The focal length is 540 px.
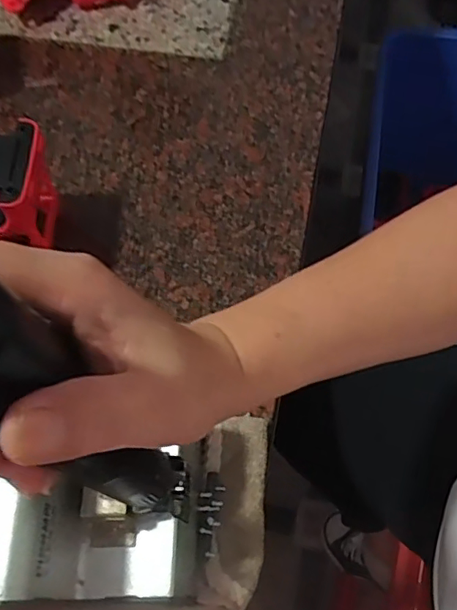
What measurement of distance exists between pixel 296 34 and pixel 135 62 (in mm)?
170

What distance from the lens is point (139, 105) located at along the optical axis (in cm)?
60.1

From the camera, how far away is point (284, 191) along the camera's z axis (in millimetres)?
528

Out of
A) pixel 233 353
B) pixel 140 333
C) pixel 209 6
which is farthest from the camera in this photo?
pixel 209 6

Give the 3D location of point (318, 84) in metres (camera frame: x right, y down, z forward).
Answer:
(0.096, -0.216, 0.591)

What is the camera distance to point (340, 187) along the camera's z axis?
4.547ft

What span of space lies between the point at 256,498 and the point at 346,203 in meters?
1.109

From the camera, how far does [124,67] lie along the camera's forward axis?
626mm

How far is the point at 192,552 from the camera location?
0.355m

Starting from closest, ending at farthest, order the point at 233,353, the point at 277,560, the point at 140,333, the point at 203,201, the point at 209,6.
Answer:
1. the point at 140,333
2. the point at 233,353
3. the point at 203,201
4. the point at 209,6
5. the point at 277,560

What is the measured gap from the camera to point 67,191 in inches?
21.97

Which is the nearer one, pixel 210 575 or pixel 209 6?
pixel 210 575

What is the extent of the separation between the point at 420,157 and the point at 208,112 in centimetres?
67.9

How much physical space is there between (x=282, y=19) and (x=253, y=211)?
0.812 ft

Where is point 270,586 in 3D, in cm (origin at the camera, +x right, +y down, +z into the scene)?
(7.5, 51.5, 92.4)

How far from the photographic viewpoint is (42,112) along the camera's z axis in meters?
0.605

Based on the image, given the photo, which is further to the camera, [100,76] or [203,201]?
[100,76]

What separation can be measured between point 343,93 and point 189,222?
3.772 feet

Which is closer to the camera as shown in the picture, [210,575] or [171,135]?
[210,575]

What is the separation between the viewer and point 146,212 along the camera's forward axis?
1.752 ft

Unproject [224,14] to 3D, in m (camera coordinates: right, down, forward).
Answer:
(0.003, -0.300, 0.652)

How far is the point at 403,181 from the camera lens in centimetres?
117.3

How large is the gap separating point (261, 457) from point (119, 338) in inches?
9.32
